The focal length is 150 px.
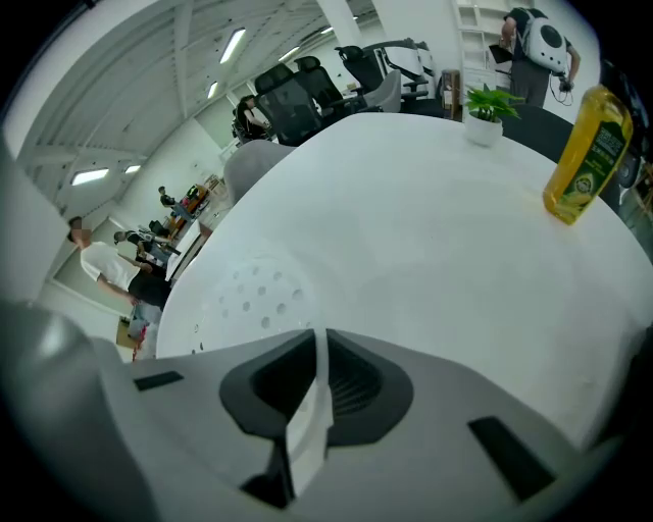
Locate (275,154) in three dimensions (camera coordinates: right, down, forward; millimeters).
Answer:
(-235, -474, 625)

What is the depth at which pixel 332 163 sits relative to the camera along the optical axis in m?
0.269

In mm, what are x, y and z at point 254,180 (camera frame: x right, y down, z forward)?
(-332, -347, 635)

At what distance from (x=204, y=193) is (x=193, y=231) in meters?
4.520

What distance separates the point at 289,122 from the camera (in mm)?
1131

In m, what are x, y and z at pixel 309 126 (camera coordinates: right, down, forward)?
(-0.151, -1.180, 1.161)

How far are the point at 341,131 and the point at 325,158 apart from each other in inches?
4.71

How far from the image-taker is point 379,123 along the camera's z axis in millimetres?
279

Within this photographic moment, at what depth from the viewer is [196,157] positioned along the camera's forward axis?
152.10 inches

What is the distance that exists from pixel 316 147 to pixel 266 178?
140mm

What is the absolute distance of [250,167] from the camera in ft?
2.014

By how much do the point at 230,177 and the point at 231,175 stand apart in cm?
1.1

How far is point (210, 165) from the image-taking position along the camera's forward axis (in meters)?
4.314

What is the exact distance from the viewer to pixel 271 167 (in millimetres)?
636

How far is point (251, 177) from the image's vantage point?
629mm

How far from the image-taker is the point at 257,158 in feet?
2.002
